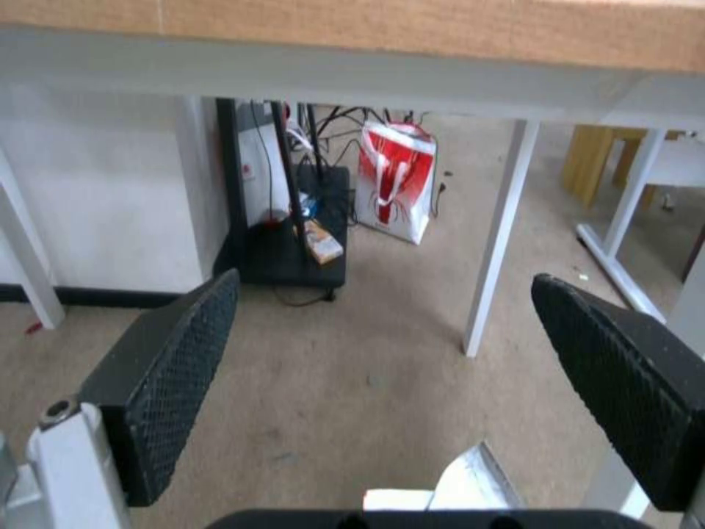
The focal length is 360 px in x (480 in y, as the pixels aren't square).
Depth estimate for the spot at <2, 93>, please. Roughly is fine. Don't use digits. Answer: thirty-two inches
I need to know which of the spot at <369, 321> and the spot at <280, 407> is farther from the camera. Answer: the spot at <369, 321>
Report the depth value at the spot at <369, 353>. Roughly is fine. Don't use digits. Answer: forty inches
